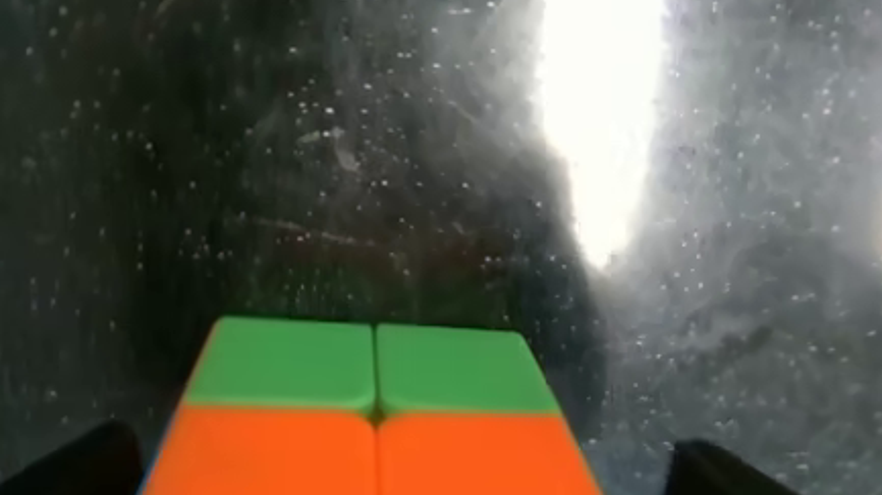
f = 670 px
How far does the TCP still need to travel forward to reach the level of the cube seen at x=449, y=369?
8 millimeters
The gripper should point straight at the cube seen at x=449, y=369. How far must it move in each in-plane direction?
5 millimeters right; 7 millimeters up
